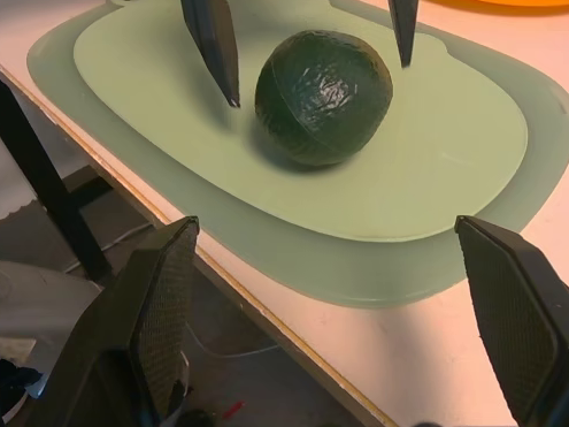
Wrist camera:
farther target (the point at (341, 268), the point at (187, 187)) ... point at (187, 187)
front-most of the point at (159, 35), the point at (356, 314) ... point at (356, 314)
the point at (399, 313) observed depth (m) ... 0.176
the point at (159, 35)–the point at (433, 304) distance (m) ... 0.263
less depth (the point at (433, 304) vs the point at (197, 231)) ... point at (197, 231)
